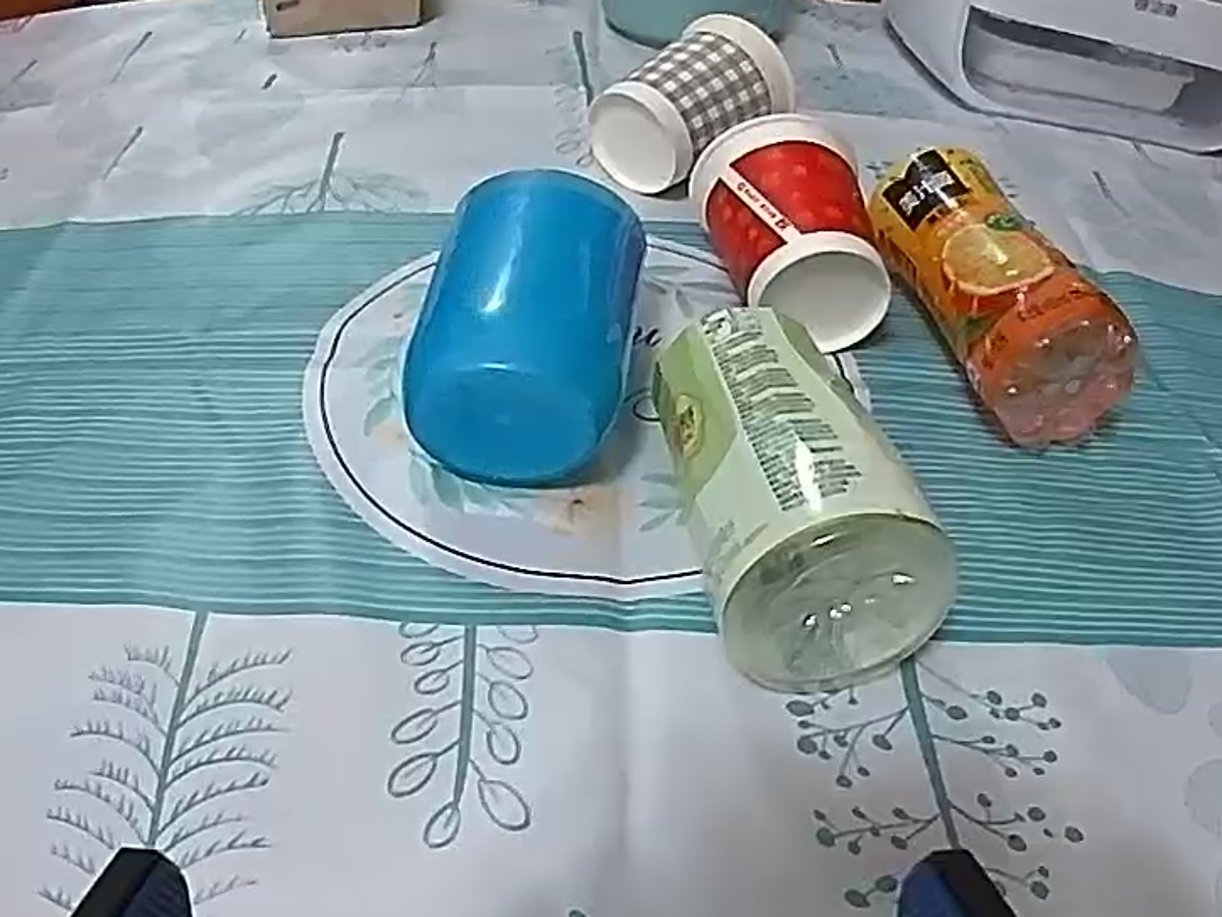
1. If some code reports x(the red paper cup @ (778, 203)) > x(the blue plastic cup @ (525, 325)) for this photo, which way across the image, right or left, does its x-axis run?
right
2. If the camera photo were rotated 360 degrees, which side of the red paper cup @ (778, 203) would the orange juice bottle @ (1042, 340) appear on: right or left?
right
